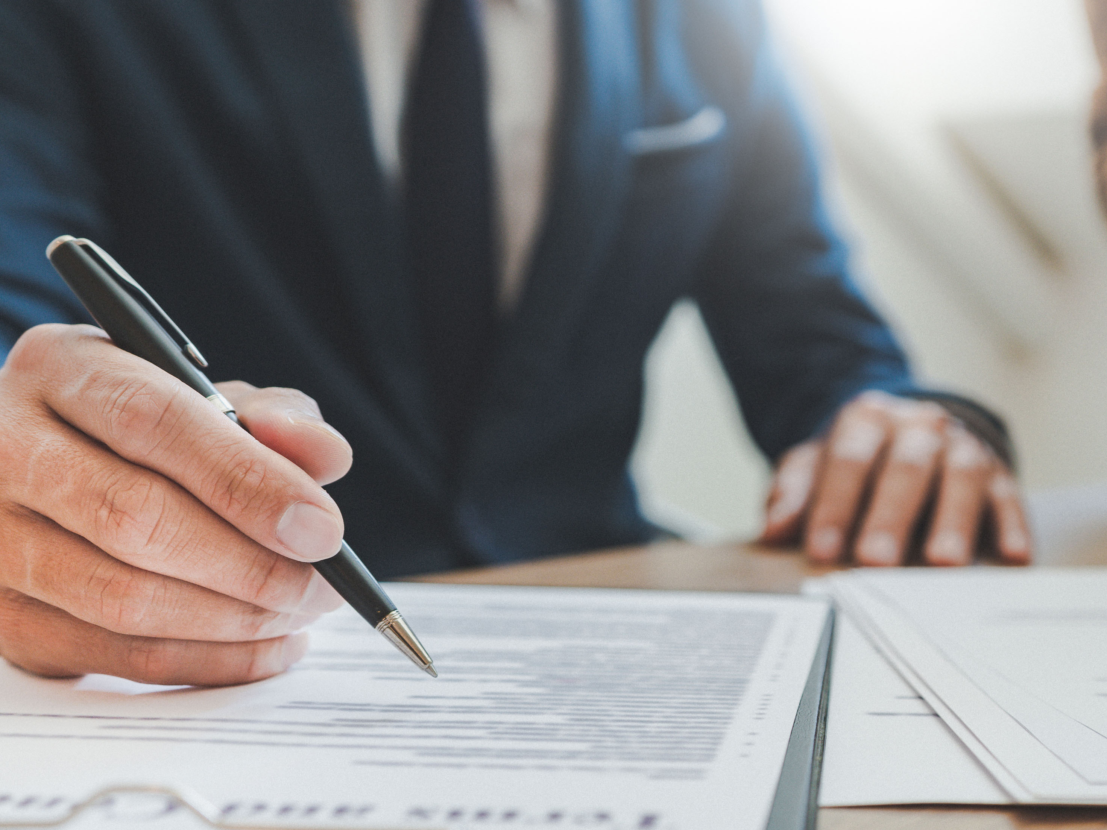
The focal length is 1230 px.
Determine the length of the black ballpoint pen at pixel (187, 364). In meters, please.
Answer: 0.130 meters
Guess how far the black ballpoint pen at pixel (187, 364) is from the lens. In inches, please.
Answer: 11.1 inches
